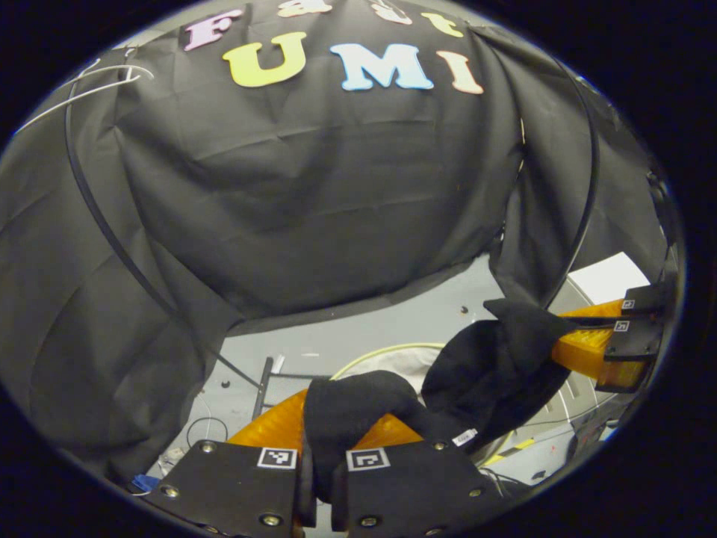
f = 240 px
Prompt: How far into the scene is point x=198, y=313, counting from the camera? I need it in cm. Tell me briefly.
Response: Looks like 88.3 cm.

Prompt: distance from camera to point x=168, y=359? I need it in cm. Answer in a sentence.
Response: It's about 68.2 cm away.

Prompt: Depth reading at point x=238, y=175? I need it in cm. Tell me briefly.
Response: Somewhere near 66.2 cm.

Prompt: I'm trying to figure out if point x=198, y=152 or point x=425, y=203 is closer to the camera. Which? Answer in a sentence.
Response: Point x=198, y=152 is closer to the camera.

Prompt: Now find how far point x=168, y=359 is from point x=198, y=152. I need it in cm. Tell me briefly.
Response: About 92.7 cm.

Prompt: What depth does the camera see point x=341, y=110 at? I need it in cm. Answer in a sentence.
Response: It's about 60.8 cm away.

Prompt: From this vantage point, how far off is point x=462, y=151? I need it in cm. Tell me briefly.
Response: Somewhere near 75.9 cm.

